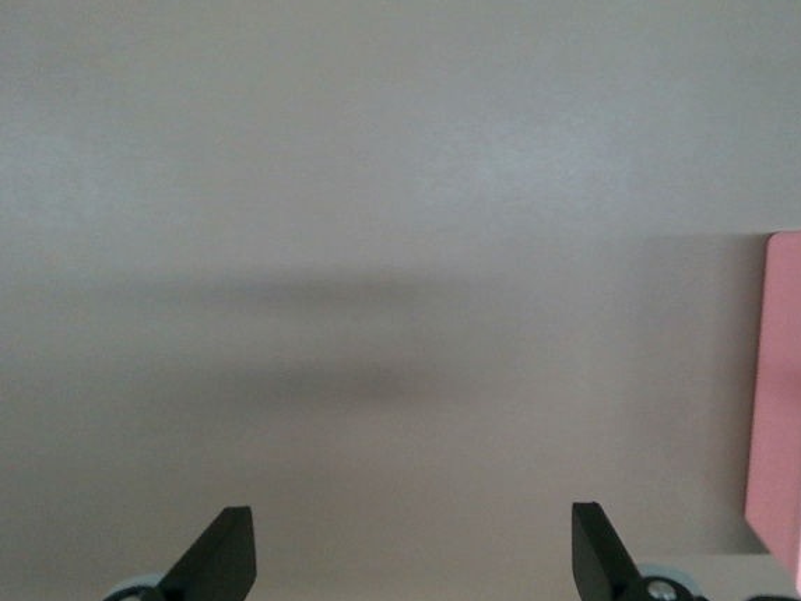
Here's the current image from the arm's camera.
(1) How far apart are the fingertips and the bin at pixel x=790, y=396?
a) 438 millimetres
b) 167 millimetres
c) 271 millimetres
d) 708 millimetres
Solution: a
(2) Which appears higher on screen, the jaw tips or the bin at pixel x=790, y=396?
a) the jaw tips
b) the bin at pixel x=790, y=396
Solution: b
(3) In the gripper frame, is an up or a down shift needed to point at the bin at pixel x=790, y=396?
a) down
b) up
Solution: a
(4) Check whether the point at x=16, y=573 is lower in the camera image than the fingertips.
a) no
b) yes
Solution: b
